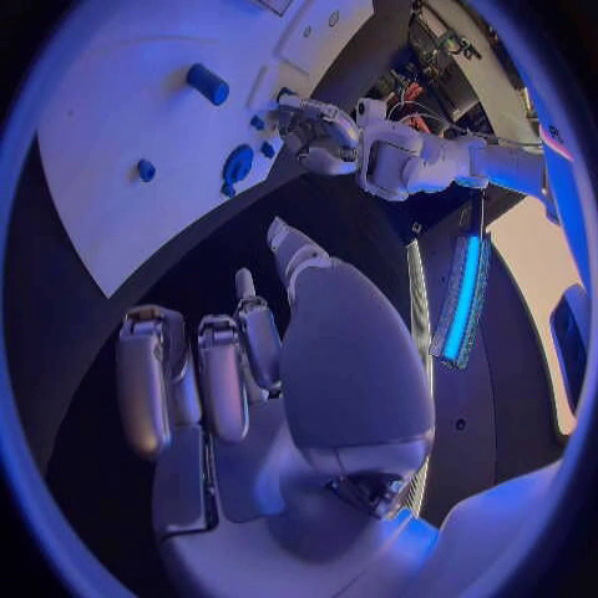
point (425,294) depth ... 68 inches.
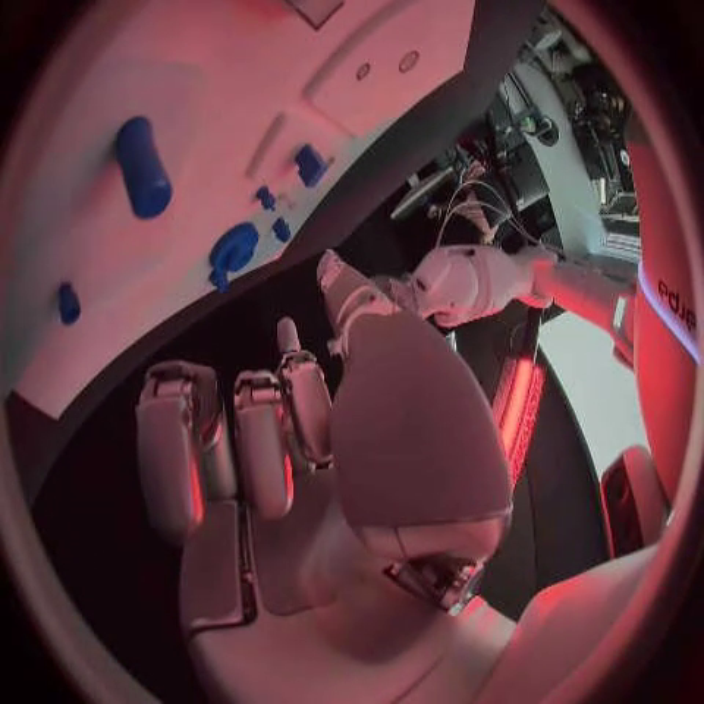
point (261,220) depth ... 8 inches.
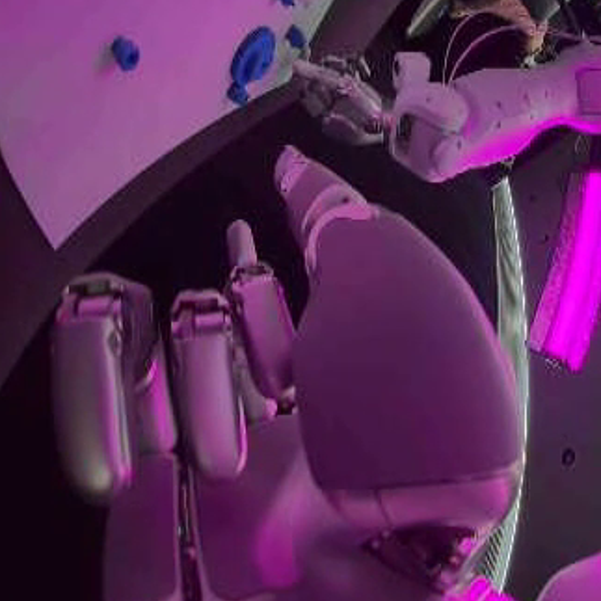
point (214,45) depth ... 7 inches.
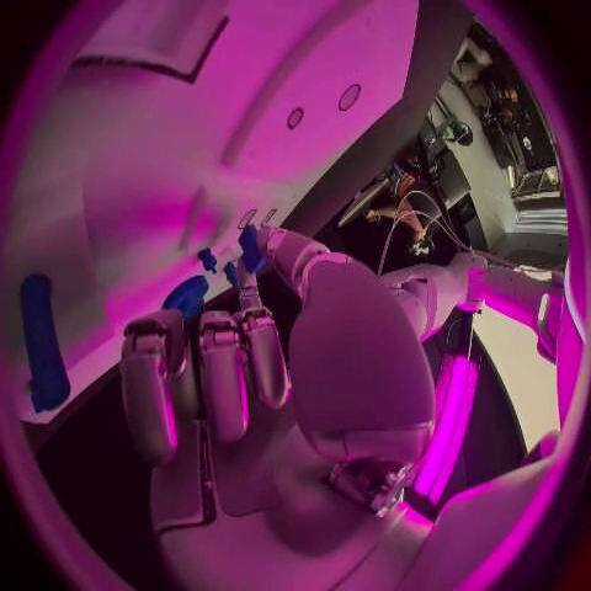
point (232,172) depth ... 4 inches.
